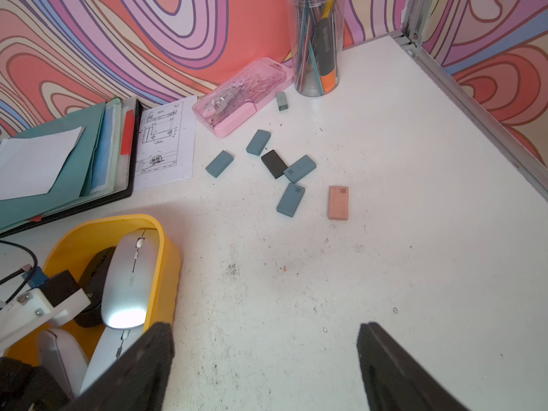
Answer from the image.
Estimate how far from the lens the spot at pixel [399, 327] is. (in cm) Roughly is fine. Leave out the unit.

25

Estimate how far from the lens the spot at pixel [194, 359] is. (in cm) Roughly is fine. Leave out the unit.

27

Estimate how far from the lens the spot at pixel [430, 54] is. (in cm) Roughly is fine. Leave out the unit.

50

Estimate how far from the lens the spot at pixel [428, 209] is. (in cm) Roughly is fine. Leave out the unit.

31

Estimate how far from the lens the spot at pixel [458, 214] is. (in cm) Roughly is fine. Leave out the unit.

30

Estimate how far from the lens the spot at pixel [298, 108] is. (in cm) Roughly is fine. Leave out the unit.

44

